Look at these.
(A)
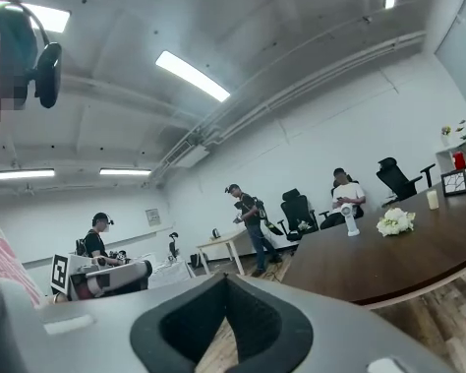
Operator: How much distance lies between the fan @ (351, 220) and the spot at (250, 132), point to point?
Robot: 3.07 m
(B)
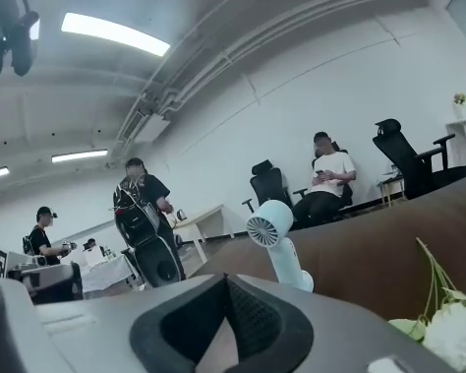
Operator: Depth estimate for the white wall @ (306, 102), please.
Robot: 1.92 m
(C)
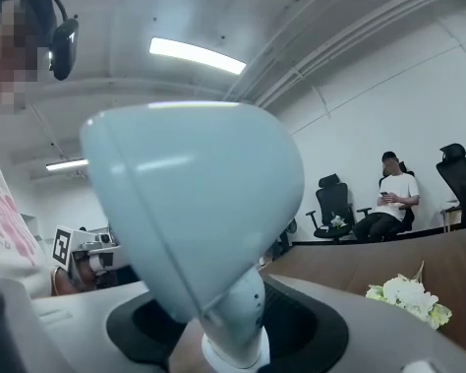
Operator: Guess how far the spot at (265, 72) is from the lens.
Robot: 2.28 m
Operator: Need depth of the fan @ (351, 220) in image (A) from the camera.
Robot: 0.69 m
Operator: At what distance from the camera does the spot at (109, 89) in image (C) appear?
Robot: 1.80 m
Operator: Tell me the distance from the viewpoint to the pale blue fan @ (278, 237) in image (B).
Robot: 0.20 m
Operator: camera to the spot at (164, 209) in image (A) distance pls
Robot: 4.95 m
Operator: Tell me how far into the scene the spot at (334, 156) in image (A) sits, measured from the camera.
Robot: 2.47 m
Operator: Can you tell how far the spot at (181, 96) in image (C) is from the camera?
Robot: 2.60 m
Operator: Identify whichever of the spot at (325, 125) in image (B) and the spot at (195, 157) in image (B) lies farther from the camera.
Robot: the spot at (195, 157) in image (B)
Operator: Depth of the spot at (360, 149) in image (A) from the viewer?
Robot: 2.21 m
